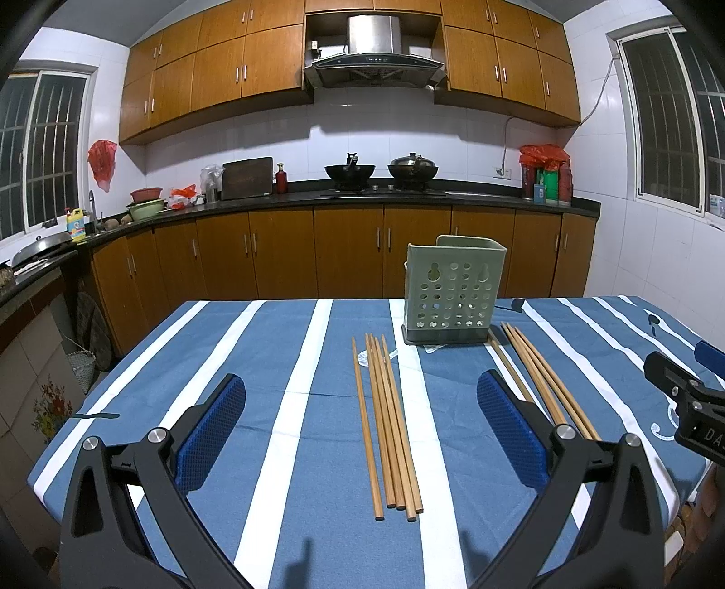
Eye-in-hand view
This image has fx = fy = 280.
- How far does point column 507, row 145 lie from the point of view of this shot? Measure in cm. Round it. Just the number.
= 176
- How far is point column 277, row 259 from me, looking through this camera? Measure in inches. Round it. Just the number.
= 61
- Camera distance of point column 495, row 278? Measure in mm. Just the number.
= 346
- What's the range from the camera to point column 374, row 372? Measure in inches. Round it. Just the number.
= 13
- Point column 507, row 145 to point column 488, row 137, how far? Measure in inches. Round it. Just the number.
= 7
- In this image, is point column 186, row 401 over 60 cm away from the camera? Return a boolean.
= false
